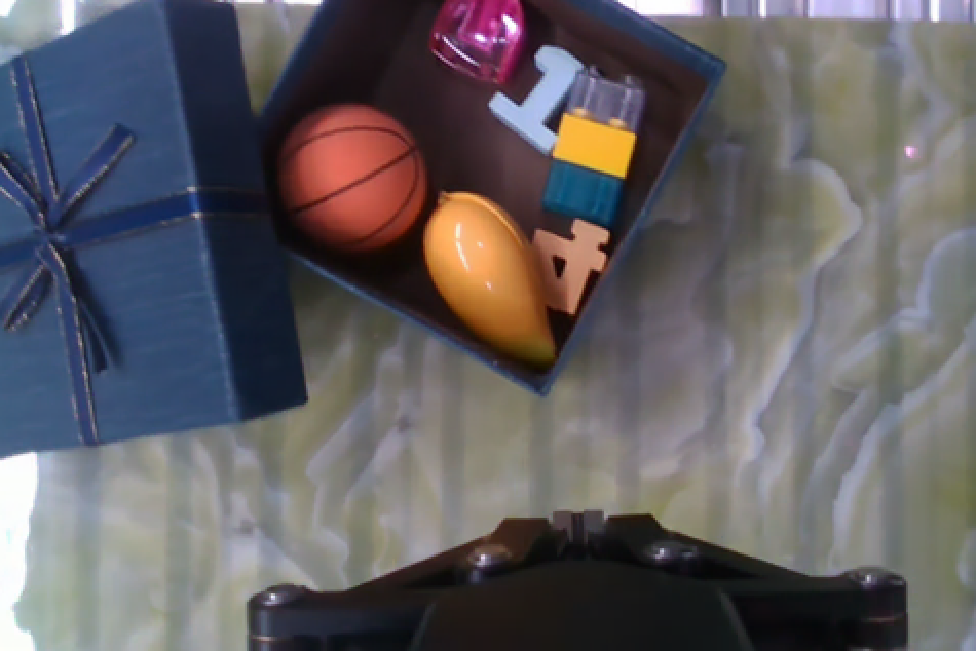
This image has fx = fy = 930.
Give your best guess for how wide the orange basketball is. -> 2.2 inches.
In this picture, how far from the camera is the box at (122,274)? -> 13.3 inches.
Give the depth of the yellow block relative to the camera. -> 15.5 inches.
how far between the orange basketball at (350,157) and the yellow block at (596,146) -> 4.0 inches.
